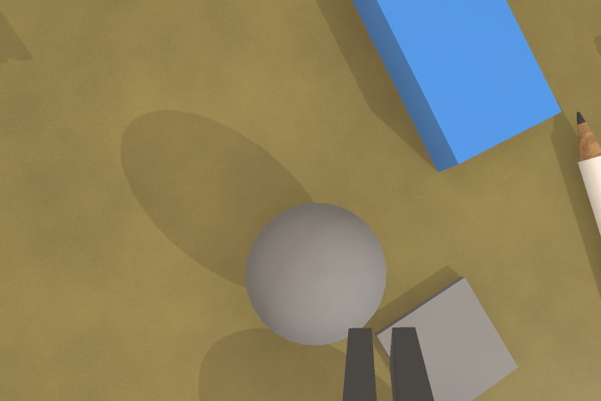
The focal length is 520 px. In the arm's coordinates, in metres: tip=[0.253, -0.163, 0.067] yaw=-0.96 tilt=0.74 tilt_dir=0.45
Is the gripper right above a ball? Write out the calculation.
Ball: pixel (315, 273)
Spot straight below the gripper: (347, 316)
Gap right in the picture ≈ -0.012 m
Gap up in the picture ≈ 0.017 m
Picture right, in the arm's axes = (cos(yaw), sin(yaw)) = (cos(-0.96), sin(-0.96)) = (0.574, -0.819)
Picture up, in the arm's axes = (-sin(yaw), cos(yaw)) = (0.819, 0.574)
Move = gap right · picture right + gap up · picture up = -0.012 · (0.574, -0.819) + 0.017 · (0.819, 0.574) = (0.007, 0.020) m
New position = tip + move = (0.253, -0.163) + (0.007, 0.020) = (0.260, -0.143) m
Distance to move = √(0.007² + 0.020²) = 0.021 m
Lined up (within 0.02 m)? 0.021 ≥ 0.02, so no
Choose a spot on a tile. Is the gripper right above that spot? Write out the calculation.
Tile: pixel (455, 343)
Spot straight below the gripper: (347, 316)
Gap right in the picture ≈ 0.058 m
Gap up in the picture ≈ -0.021 m
Picture right, in the arm's axes = (cos(yaw), sin(yaw)) = (cos(-0.96), sin(-0.96)) = (0.574, -0.819)
Picture up, in the arm's axes = (-sin(yaw), cos(yaw)) = (0.819, 0.574)
Move = gap right · picture right + gap up · picture up = 0.058 · (0.574, -0.819) + (-0.021) · (0.819, 0.574) = (0.016, -0.060) m
New position = tip + move = (0.253, -0.163) + (0.016, -0.060) = (0.269, -0.223) m
Distance to move = √(0.016² + (-0.060)²) = 0.062 m
Lined up (within 0.02 m)? 0.062 ≥ 0.02, so no
